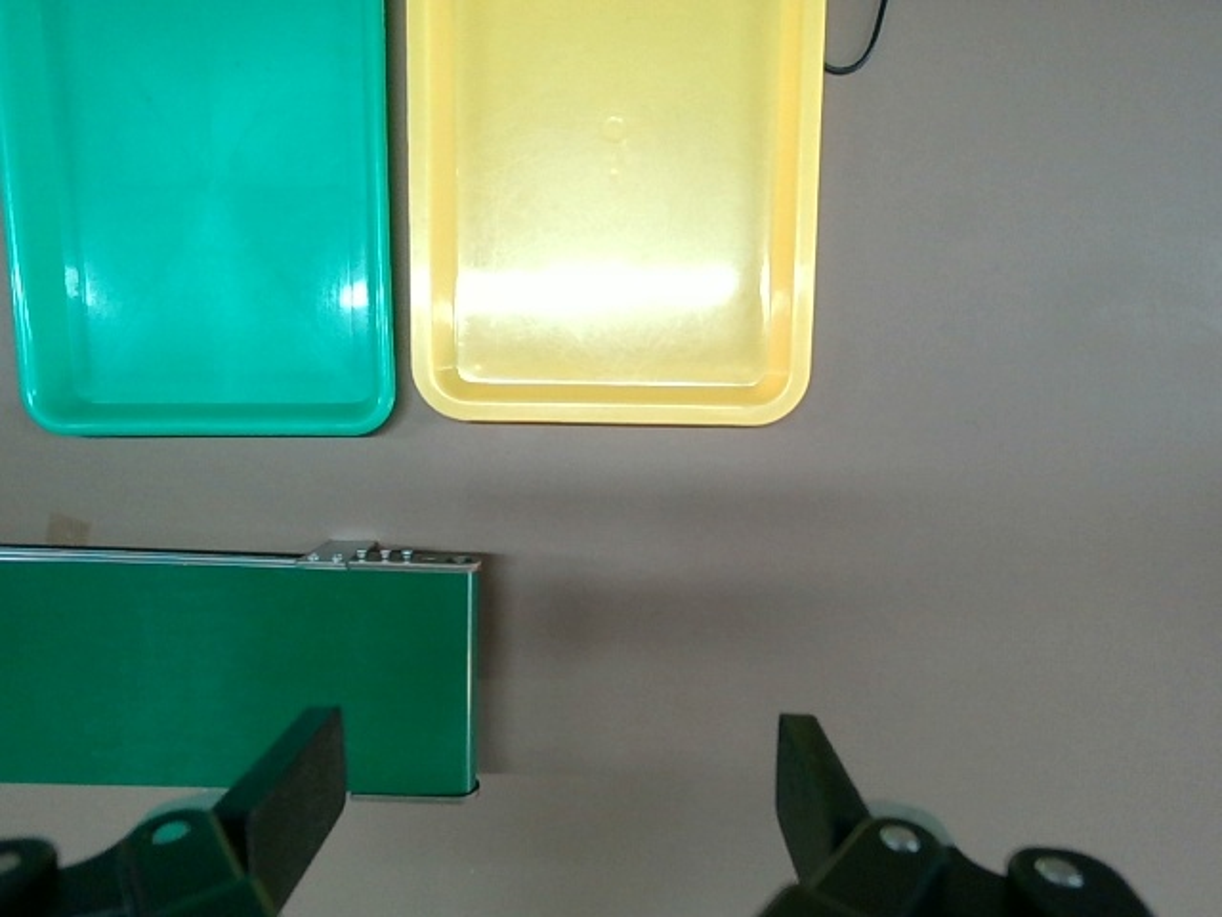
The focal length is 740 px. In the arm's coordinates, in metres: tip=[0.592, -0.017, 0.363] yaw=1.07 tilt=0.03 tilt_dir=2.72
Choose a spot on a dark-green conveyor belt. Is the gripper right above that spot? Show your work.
Dark-green conveyor belt: at (231, 669)
Going straight down, the gripper lands at: (597, 504)
Offset right in the image: about -0.234 m
Offset up in the image: about -0.094 m
Image right, in the arm's axes = (cos(yaw), sin(yaw)) = (cos(1.07), sin(1.07)) = (0.480, 0.877)
Image up, in the arm's axes = (-sin(yaw), cos(yaw)) = (-0.877, 0.480)
Move = offset right * image right + offset up * image up = -0.234 * (0.480, 0.877) + (-0.094) * (-0.877, 0.480) = (-0.030, -0.250) m
Goal = tip + move = (0.592, -0.017) + (-0.030, -0.250) = (0.562, -0.267) m
Distance to move = sqrt((-0.030)^2 + (-0.250)^2) = 0.252 m
Lined up (within 0.02 m)? 0.252 >= 0.02, so no
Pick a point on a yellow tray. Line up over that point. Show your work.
Yellow tray: at (611, 193)
Going straight down, the gripper lands at: (597, 504)
Offset right in the image: about 0.013 m
Offset up in the image: about 0.214 m
Image right, in the arm's axes = (cos(yaw), sin(yaw)) = (cos(1.07), sin(1.07)) = (0.480, 0.877)
Image up, in the arm's axes = (-sin(yaw), cos(yaw)) = (-0.877, 0.480)
Move = offset right * image right + offset up * image up = 0.013 * (0.480, 0.877) + 0.214 * (-0.877, 0.480) = (-0.181, 0.114) m
Goal = tip + move = (0.592, -0.017) + (-0.181, 0.114) = (0.411, 0.097) m
Distance to move = sqrt((-0.181)^2 + 0.114^2) = 0.214 m
Lined up before the move (within 0.02 m)? 0.214 >= 0.02, so no
